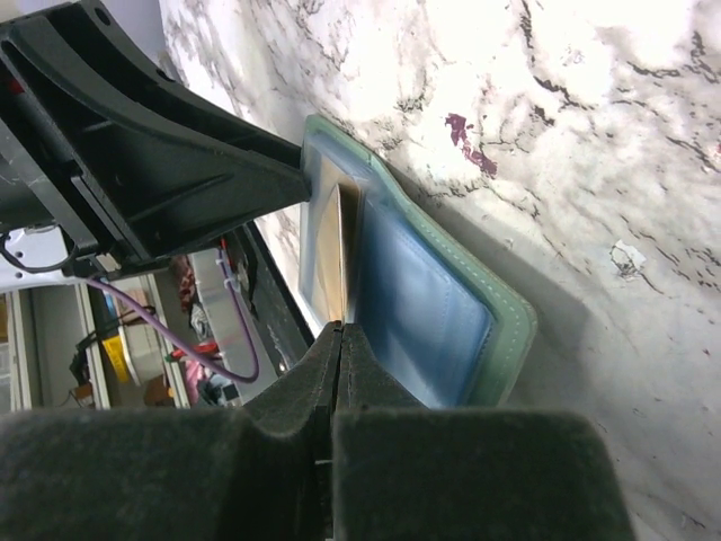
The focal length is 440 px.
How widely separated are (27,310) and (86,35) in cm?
273.6

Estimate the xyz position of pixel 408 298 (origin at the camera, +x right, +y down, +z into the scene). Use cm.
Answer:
(1.5, 0.8, 14.9)

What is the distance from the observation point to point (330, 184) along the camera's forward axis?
194 millimetres

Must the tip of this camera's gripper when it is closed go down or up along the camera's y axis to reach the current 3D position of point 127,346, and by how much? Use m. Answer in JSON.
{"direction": "down", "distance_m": 0.349}

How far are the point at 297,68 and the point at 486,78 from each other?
5.23 inches

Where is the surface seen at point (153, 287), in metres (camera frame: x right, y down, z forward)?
(-1.201, 0.081, 2.512)

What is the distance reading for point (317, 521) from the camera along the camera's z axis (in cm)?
7.0

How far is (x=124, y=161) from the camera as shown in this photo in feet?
0.613

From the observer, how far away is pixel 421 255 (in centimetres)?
14.1

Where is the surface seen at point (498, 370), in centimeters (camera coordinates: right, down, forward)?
(3.5, 2.5, 11.6)

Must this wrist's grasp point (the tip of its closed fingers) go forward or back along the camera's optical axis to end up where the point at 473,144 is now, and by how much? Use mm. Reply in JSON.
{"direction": "back", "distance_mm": 21}

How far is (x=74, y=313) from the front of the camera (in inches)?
94.43

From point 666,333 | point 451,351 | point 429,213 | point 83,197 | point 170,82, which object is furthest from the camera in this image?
point 170,82

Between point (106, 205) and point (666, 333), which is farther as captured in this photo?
point (106, 205)

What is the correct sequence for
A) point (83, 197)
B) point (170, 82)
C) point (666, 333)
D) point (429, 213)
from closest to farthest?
point (666, 333) → point (429, 213) → point (83, 197) → point (170, 82)

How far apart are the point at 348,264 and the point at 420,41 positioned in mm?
87

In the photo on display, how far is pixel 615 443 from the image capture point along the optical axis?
112 mm

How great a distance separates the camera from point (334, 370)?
0.101 meters

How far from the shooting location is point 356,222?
17.8 centimetres

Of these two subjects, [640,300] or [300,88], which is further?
[300,88]

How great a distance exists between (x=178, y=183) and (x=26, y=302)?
277.2 cm

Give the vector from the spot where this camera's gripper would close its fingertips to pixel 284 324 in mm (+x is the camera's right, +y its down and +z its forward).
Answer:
(-65, 25, 244)

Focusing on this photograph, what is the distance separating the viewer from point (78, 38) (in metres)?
0.187

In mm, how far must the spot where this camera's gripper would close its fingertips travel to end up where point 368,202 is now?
52

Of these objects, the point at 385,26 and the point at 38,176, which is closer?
the point at 385,26

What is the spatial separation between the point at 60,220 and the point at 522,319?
0.617 feet
